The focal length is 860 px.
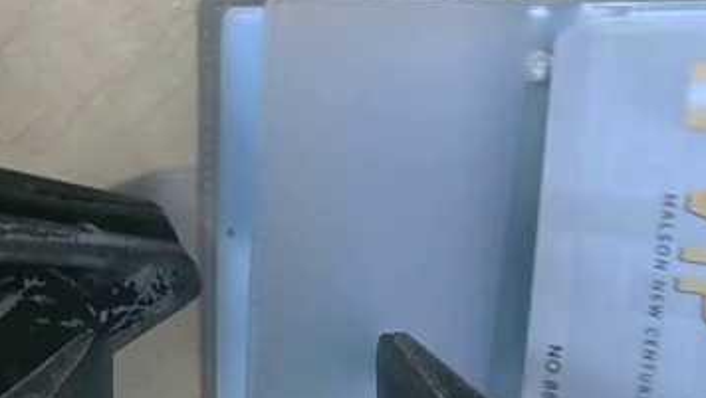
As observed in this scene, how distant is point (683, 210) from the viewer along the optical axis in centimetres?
15.2

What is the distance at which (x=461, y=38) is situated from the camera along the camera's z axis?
0.157 m

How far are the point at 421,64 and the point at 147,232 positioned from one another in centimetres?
6.2

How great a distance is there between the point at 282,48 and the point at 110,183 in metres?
0.109

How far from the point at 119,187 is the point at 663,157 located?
137 millimetres

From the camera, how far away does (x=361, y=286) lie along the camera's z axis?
0.506ft

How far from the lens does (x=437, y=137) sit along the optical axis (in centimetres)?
15.8

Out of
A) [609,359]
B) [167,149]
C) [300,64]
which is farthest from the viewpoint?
[167,149]

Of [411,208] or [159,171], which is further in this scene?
[159,171]

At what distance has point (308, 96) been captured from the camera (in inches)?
5.58

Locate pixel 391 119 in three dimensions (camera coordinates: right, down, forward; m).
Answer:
(0.006, -0.013, 0.151)

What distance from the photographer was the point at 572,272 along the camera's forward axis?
6.38 inches

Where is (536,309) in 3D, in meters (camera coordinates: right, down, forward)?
(0.034, 0.021, 0.166)

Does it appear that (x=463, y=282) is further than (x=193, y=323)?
No

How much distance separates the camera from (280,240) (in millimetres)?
144

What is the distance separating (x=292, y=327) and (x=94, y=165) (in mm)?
108

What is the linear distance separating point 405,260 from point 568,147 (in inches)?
1.38

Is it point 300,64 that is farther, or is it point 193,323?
point 193,323

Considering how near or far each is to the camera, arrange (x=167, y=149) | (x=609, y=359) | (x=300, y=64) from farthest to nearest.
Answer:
(x=167, y=149) > (x=609, y=359) > (x=300, y=64)

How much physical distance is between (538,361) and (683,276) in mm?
31

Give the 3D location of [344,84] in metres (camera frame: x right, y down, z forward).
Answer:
(-0.002, -0.019, 0.145)

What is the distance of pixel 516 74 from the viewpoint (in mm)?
167

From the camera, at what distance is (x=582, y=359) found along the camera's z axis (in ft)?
0.535
